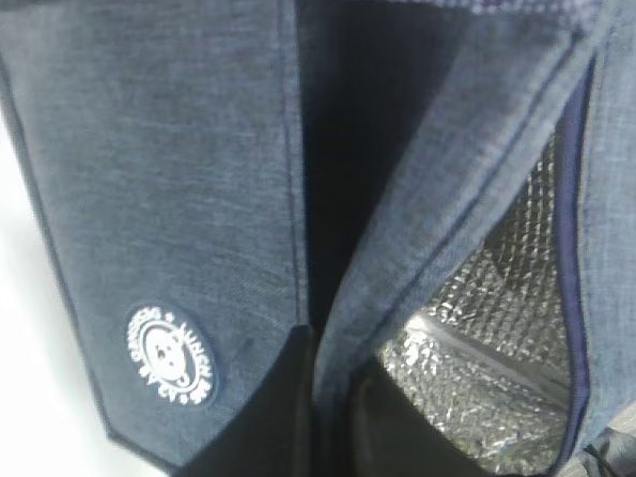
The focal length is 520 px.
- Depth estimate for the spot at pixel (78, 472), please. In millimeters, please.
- Around 265 mm
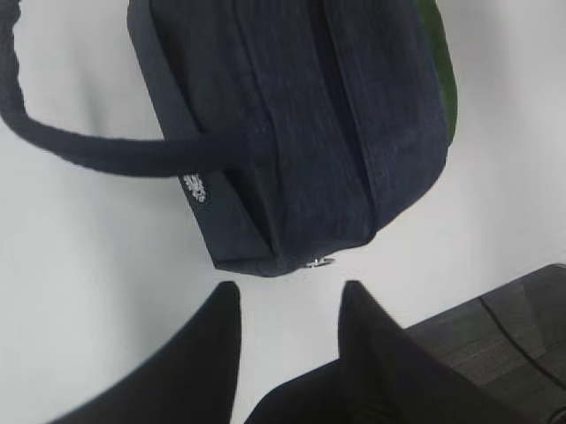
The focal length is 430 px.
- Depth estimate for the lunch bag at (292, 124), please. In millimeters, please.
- Around 191 mm
